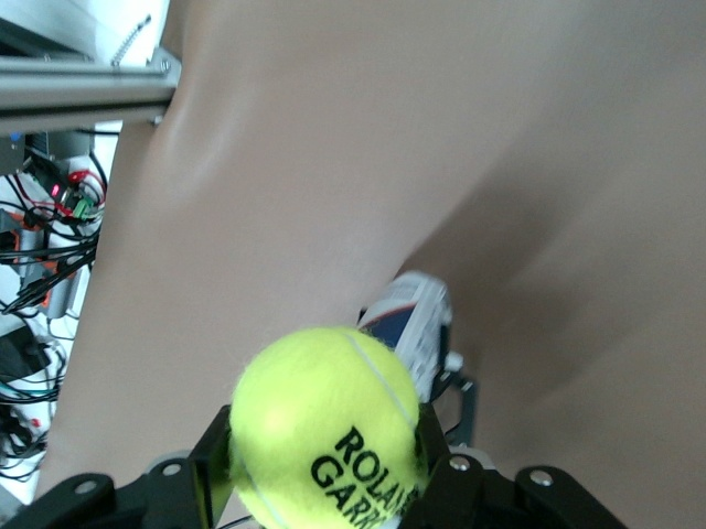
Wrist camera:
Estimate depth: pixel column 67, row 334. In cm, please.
68.8 cm
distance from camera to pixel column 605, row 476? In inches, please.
17.4 in
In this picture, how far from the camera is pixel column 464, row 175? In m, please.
0.383 m
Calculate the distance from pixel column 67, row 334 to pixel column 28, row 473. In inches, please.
18.5 in
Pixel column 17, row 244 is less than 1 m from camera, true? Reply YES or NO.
YES
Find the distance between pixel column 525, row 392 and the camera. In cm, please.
43.8 cm
